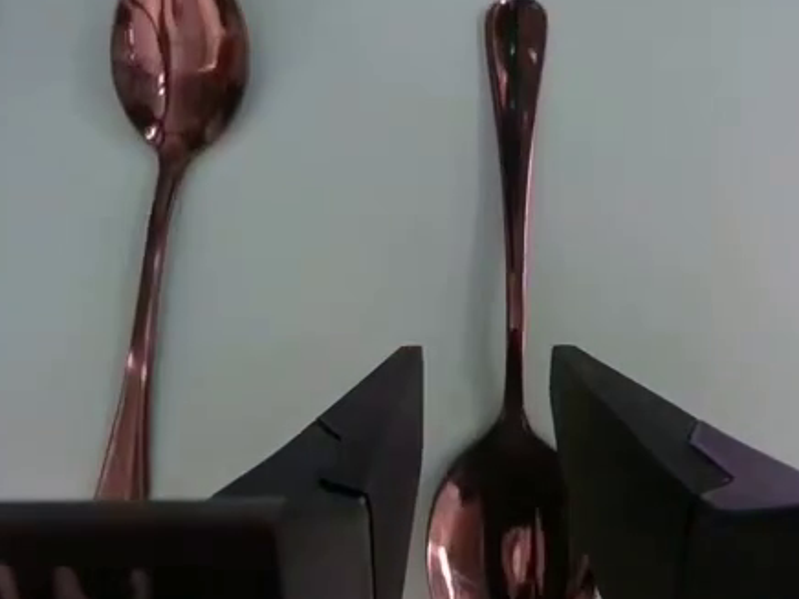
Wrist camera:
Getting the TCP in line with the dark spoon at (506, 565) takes 0.004m right and 0.053m down.
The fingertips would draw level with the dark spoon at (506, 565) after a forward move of 0.009m.
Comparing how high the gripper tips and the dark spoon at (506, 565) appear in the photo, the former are higher.
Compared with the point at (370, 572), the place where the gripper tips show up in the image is higher.
